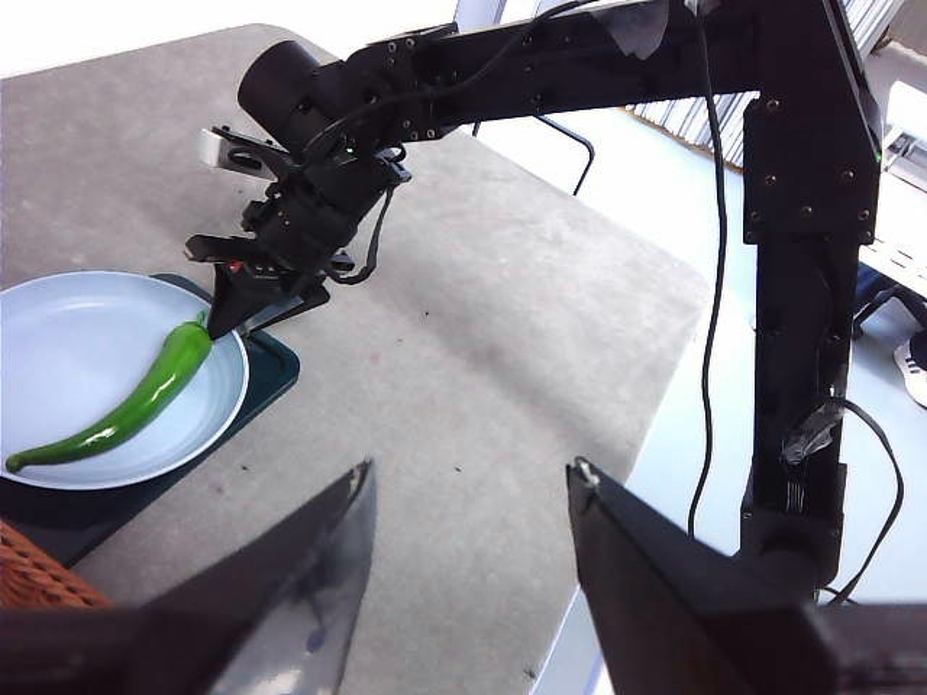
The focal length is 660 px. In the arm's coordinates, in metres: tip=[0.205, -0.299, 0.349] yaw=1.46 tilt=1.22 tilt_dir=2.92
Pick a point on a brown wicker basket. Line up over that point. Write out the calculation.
Brown wicker basket: at (22, 581)
Going straight down, the gripper lands: below the picture
Gap right in the picture ≈ -0.174 m
Gap up in the picture ≈ 0.111 m
Picture right, in the arm's axes = (cos(yaw), sin(yaw)) = (cos(1.46), sin(1.46)) = (0.111, 0.994)
Picture up, in the arm's axes = (-sin(yaw), cos(yaw)) = (-0.994, 0.111)
Move = gap right * picture right + gap up * picture up = -0.174 * (0.111, 0.994) + 0.111 * (-0.994, 0.111) = (-0.130, -0.161) m
New position = tip + move = (0.205, -0.299) + (-0.130, -0.161) = (0.075, -0.460) m
Distance to move = sqrt((-0.130)^2 + (-0.161)^2) = 0.207 m
Lined up to begin with (within 0.02 m)? 0.207 >= 0.02, so no
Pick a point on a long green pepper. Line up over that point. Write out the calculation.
Long green pepper: at (132, 407)
Going straight down, the gripper lands: below the picture
Gap right in the picture ≈ -0.169 m
Gap up in the picture ≈ 0.255 m
Picture right, in the arm's axes = (cos(yaw), sin(yaw)) = (cos(1.46), sin(1.46)) = (0.111, 0.994)
Picture up, in the arm's axes = (-sin(yaw), cos(yaw)) = (-0.994, 0.111)
Move = gap right * picture right + gap up * picture up = -0.169 * (0.111, 0.994) + 0.255 * (-0.994, 0.111) = (-0.272, -0.140) m
New position = tip + move = (0.205, -0.299) + (-0.272, -0.140) = (-0.067, -0.439) m
Distance to move = sqrt((-0.272)^2 + (-0.140)^2) = 0.306 m
Lined up to begin with (within 0.02 m)? 0.306 >= 0.02, so no
